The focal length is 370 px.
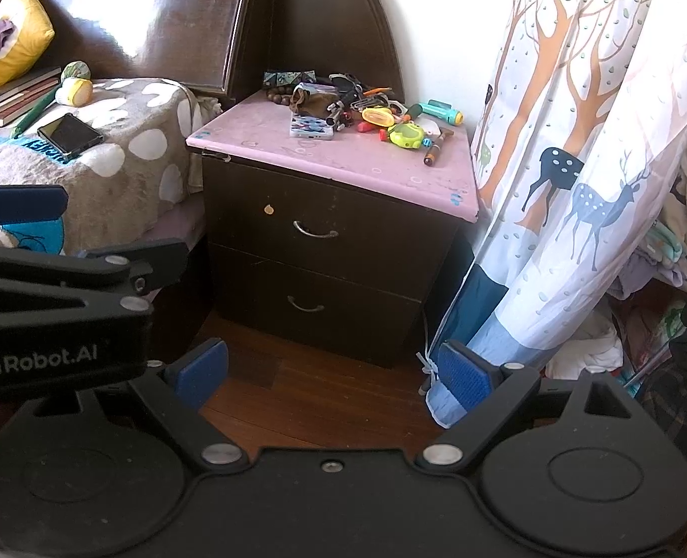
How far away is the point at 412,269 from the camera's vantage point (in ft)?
2.051

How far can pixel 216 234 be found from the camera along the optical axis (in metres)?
0.684

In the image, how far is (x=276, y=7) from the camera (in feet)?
2.164

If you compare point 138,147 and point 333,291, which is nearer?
point 138,147

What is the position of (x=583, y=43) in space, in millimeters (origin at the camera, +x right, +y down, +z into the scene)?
(289, -274, 310)

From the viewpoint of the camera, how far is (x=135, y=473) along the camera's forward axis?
0.047 metres

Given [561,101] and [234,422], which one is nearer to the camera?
[561,101]

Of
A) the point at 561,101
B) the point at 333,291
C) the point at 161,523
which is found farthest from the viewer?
the point at 333,291

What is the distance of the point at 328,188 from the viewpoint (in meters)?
0.552

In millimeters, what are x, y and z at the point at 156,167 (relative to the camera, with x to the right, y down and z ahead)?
(-315, -186, 557)

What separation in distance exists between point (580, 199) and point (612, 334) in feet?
1.375

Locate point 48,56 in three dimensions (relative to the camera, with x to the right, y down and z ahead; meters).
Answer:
(-0.817, -0.607, 0.652)

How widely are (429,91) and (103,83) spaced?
75.1cm

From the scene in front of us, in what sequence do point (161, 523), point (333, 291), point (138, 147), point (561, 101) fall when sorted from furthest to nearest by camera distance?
point (333, 291) → point (138, 147) → point (561, 101) → point (161, 523)

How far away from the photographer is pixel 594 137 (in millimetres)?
367

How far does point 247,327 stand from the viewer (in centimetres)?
87.3

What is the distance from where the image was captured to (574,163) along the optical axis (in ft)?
1.310

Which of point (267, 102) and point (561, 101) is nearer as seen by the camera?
point (561, 101)

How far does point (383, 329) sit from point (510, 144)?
43.6cm

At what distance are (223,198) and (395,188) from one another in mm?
298

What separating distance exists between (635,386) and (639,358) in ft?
0.350

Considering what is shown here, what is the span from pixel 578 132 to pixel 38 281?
0.511 m

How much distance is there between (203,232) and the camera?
2.422 ft
